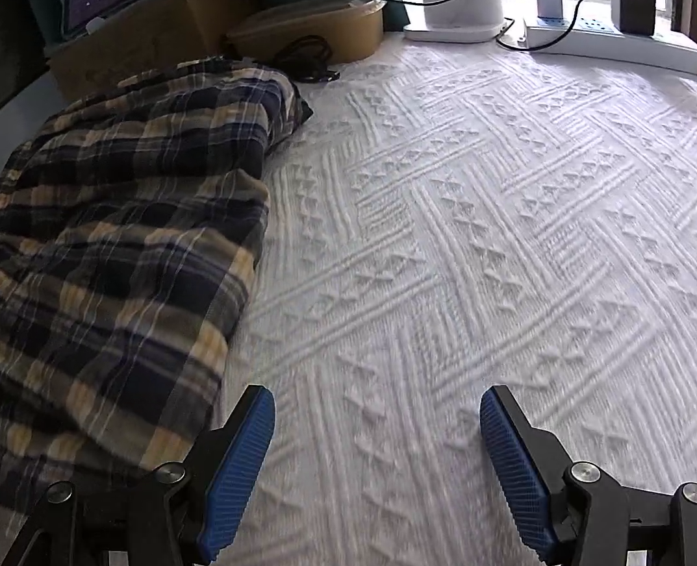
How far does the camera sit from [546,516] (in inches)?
2.44

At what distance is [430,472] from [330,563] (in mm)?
43

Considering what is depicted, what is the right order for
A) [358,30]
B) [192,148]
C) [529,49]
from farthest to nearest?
[358,30] → [529,49] → [192,148]

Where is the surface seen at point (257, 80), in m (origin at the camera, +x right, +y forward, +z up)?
(-0.055, 0.211, 0.119)

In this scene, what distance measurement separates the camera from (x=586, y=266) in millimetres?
143

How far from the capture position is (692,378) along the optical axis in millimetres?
99

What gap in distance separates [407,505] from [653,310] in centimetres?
11.6

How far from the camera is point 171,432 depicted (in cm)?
11.9

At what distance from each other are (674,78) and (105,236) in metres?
0.440

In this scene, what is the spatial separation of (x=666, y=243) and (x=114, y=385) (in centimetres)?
23.4

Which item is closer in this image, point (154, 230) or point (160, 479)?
point (160, 479)

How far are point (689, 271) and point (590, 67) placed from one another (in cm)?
23.7

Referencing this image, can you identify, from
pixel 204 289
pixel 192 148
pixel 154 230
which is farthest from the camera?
pixel 192 148

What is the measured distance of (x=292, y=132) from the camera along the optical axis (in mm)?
270

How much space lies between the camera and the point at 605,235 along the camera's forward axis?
0.149 m

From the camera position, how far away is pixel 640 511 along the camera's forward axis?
0.186 feet

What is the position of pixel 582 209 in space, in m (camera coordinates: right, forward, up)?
(0.108, 0.162, 0.035)

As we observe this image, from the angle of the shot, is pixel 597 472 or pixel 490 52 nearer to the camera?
pixel 597 472

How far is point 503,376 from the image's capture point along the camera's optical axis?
0.125 m

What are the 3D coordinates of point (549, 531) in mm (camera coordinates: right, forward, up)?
(38, 59, -48)

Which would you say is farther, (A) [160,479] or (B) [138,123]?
(B) [138,123]

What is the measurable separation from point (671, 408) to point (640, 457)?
2.2 centimetres

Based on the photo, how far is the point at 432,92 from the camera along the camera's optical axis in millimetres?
269
